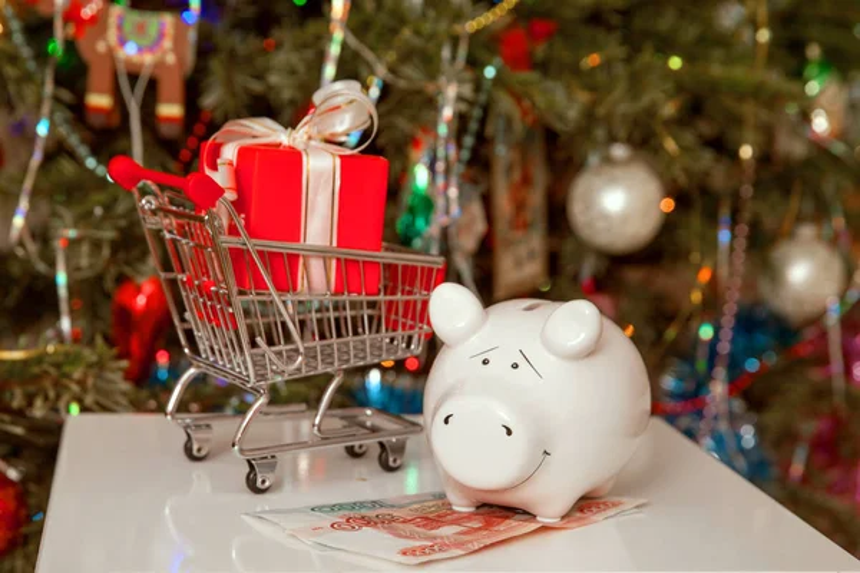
Q: Does the width of the shopping cart metal basket seen at <275, 320> exceed 0.3 metres? Return a boolean.
A: False
Q: Does the width of the red gift box seen at <304, 195> exceed 0.05 metres? Return a boolean.
A: True
Q: Does the width of the white ceramic piggy bank seen at <531, 403> exceed 0.05 metres? Return a boolean.
A: True
